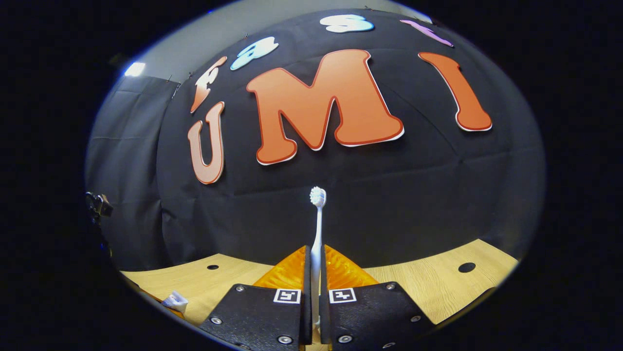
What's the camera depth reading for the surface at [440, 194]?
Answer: 27.0 cm
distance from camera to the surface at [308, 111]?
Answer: 32.3 cm
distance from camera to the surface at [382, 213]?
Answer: 32.3 cm
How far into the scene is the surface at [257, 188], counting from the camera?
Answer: 41.4 cm
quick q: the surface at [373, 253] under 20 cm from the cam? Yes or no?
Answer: no
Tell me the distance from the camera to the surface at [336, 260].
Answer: 11.0 cm
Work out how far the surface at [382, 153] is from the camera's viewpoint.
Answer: 29.9 cm
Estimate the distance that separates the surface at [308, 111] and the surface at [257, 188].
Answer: 26.5 cm
